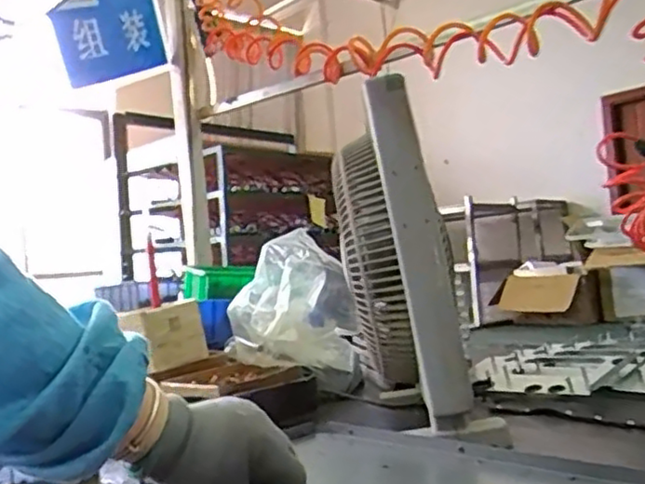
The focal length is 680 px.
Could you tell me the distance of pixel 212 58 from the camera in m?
1.504

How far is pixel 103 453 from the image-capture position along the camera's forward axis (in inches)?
16.31

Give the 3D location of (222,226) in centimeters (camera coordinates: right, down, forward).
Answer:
(-30.1, -4.6, 205.5)

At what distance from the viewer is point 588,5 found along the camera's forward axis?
2.926 ft

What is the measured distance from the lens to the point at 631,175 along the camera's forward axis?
107.8cm

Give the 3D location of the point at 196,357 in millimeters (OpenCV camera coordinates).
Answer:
(-203, 187, 1098)

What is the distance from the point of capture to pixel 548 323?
78.02 inches

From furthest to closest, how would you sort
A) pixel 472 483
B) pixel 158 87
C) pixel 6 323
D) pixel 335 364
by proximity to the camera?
pixel 158 87 > pixel 335 364 > pixel 472 483 > pixel 6 323

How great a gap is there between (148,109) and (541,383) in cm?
183.9

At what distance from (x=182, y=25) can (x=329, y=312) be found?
2.671ft

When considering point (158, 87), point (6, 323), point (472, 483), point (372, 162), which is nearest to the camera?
point (6, 323)

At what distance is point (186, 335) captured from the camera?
109.0cm

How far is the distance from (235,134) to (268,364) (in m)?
1.823

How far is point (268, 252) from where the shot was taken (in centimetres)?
110.2

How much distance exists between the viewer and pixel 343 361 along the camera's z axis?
3.563 feet

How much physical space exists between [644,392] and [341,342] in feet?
1.524

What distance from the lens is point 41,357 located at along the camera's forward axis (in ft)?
1.273

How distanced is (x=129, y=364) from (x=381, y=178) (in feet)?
1.357

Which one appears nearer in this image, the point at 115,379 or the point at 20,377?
the point at 20,377

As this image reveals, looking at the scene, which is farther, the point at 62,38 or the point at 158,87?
the point at 158,87

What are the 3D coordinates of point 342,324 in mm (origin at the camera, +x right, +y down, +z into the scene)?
(32, 133, 1101)

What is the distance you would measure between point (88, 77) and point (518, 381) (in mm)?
973

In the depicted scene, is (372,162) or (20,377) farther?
(372,162)
